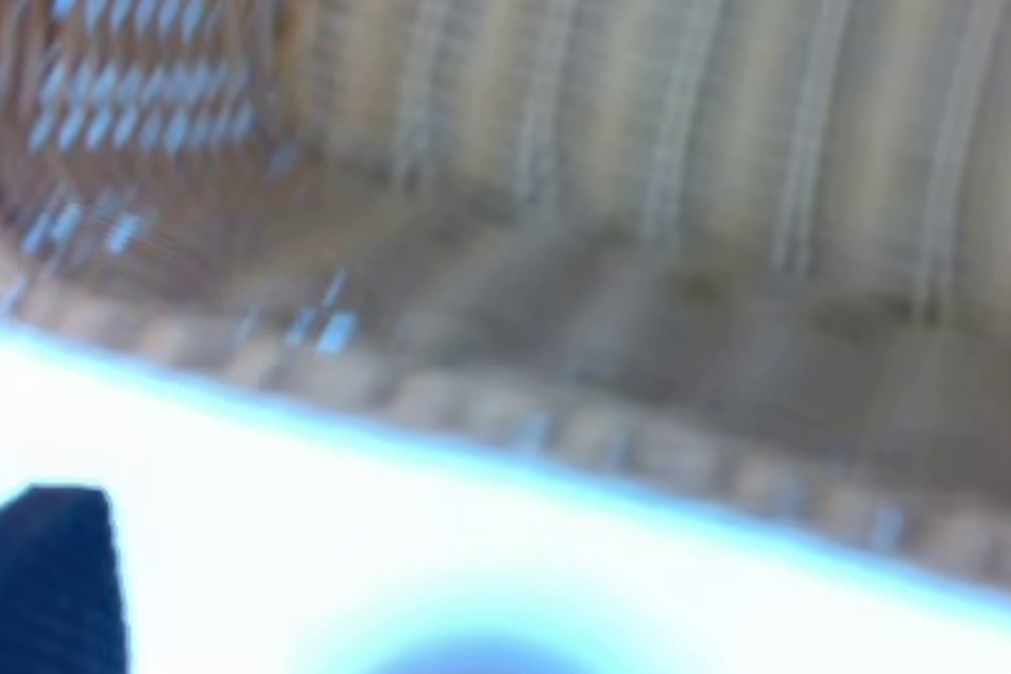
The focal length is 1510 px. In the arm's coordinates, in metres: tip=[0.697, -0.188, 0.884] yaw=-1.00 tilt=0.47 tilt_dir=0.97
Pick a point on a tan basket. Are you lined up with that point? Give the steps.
Tan basket: pixel (939, 169)
Spot straight below the gripper: (822, 425)
Error right in the picture ≈ 0.016 m
Error up in the picture ≈ 0.037 m
Picture right, in the arm's axes = (cos(yaw), sin(yaw)) = (cos(-1.00), sin(-1.00)) = (0.540, -0.841)
Picture up, in the arm's axes = (-sin(yaw), cos(yaw)) = (0.841, 0.540)
Move = error right × picture right + error up × picture up = 0.016 × (0.540, -0.841) + 0.037 × (0.841, 0.540) = (0.040, 0.007) m
Goal = tip + move = (0.697, -0.188) + (0.040, 0.007) = (0.737, -0.181) m
Distance to move = √(0.040² + 0.007²) = 0.041 m
Lined up (within 0.02 m)? 0.041 ≥ 0.02, so no
